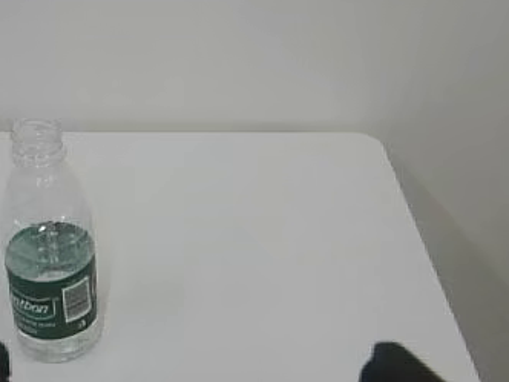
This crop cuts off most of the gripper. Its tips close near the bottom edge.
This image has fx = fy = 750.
Operator: Along the approach axis, how far is the green label ahead of the jaws in mm? Digits only.
Robot: 318
Operator: What's the approach-axis offset to the bottle from the fingertips in mm? Digits only.
Robot: 318
Operator: Relative to my gripper, is the bottle on the left or the right?
Robot: left
